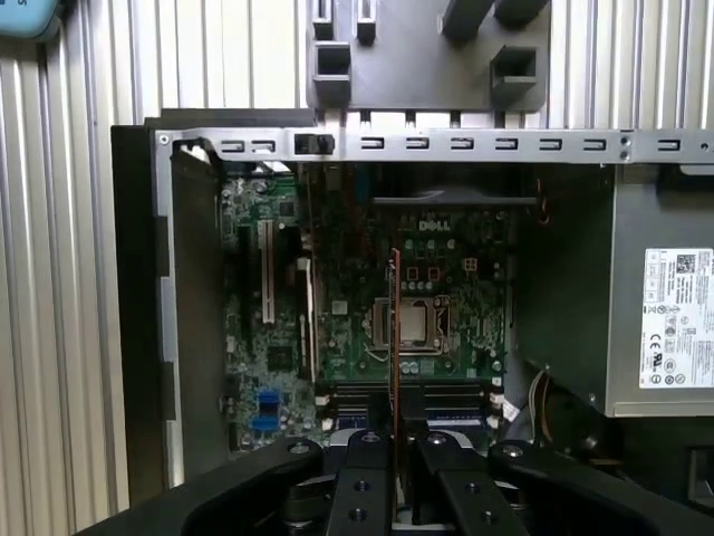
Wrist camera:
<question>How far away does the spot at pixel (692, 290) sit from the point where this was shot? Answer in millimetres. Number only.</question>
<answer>239</answer>
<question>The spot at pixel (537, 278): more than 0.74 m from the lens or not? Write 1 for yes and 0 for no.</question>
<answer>0</answer>
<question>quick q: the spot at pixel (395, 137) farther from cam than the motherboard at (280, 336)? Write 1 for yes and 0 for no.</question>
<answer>0</answer>
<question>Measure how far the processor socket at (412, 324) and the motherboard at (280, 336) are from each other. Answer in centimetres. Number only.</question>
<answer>11.4</answer>
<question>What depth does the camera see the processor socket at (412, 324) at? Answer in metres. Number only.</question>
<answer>0.378</answer>
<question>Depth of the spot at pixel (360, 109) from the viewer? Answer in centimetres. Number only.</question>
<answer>38.1</answer>
